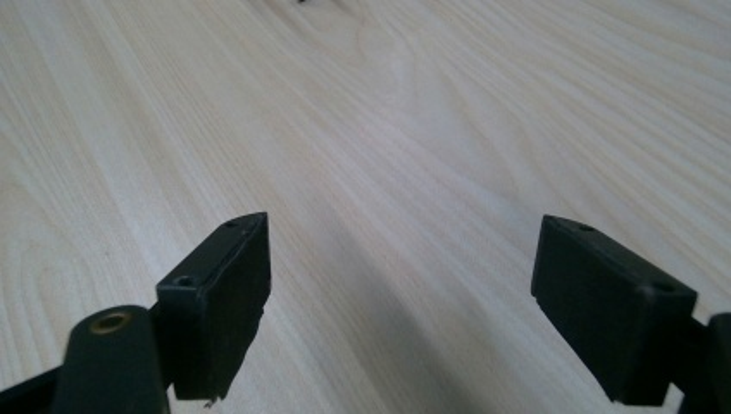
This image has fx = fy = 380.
For the point at <418, 337> and the point at <585, 112>, whose distance to the camera is larger? Tell me briefly.

The point at <585, 112> is the more distant one.

nearer the camera? the point at <56, 213> or the point at <35, 43>
Tell me briefly.

The point at <56, 213>.

depth of the point at <57, 269>
Report lengths in millimetres. Tell me briefly.

151mm or so.

